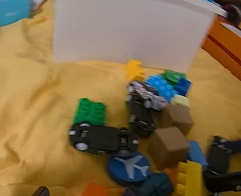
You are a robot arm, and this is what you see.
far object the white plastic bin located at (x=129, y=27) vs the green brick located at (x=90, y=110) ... the white plastic bin
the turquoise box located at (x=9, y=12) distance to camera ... 37 cm
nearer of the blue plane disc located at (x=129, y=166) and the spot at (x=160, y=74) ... the blue plane disc located at (x=129, y=166)
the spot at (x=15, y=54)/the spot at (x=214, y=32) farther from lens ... the spot at (x=214, y=32)
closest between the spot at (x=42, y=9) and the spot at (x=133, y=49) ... the spot at (x=133, y=49)
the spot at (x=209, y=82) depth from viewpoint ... 38 cm
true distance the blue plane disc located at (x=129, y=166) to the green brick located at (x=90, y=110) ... 7 cm
